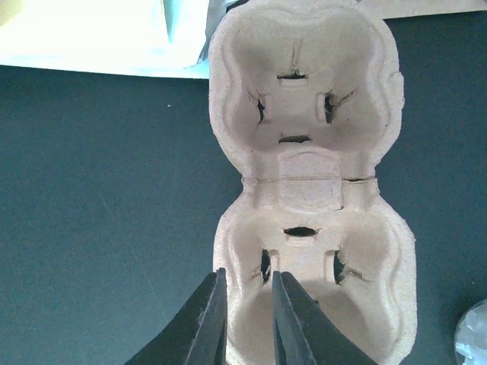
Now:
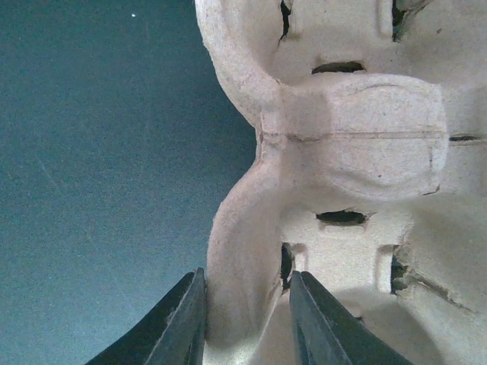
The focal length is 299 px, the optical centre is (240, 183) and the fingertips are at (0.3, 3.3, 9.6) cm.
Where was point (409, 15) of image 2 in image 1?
[335, 108]
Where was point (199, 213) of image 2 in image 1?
[209, 234]
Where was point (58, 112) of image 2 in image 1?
[117, 166]
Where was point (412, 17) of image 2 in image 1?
[336, 109]
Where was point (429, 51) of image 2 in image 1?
[345, 130]
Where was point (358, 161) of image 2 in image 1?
[293, 192]
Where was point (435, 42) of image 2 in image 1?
[346, 126]
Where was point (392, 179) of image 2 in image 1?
[312, 201]
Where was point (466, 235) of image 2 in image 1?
[368, 237]
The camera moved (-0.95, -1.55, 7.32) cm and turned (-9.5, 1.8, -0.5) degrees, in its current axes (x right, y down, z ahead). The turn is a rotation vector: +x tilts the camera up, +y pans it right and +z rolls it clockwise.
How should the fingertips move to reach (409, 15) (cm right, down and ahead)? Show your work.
In image 1: (335, 108)
Lens distortion: small
Corrected for the turn = (335, 108) rotated by (9.5, -1.8, 0.5) degrees = (331, 54)
Shift in x = 331 - 409 = -78 px
Pixels from centre = 331 - 240 = 91 px
Depth = (focal length × move right - pixels from centre × move ahead) / shift = (299 × (-0.95) - 91 × 7.32) / (-78) = (-284.05 - 666.12) / (-78) = -950.17 / (-78) = 12.2 cm
Right of the camera ≈ 7.0 cm
Down from the camera ≈ -7.0 cm
From the fingertips = (right, down, depth) - fingertips = (7.0, -7.0, 12.2) - (0.3, 3.3, 9.6) = (6.7, -10.3, 2.6) cm
Between the fingers? no
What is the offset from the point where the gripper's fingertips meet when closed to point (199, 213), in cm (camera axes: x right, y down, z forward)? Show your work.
In image 1: (209, 234)
Lens distortion: small
Corrected for the turn = (209, 234) rotated by (9.5, -1.8, 0.5) degrees = (200, 184)
Shift in y = 184 - 213 = -29 px
Pixels from centre = 184 - 183 = 1 px
Depth = (focal length × move down - pixels from centre × move ahead) / shift = (299 × (-1.55) - 1 × 7.32) / (-29) = (-463.45 - 7.32) / (-29) = -470.77 / (-29) = 16.2 cm
Right of the camera = (x - centre x) × depth / focal length = (199 - 240) × 16.2 / 299 = -2.2 cm
Down from the camera = (y - centre y) × depth / focal length = (213 - 183) × 16.2 / 299 = 1.6 cm
From the fingertips = (right, down, depth) - fingertips = (-2.2, 1.6, 16.2) - (0.3, 3.3, 9.6) = (-2.5, -1.7, 6.6) cm
Between the fingers? no
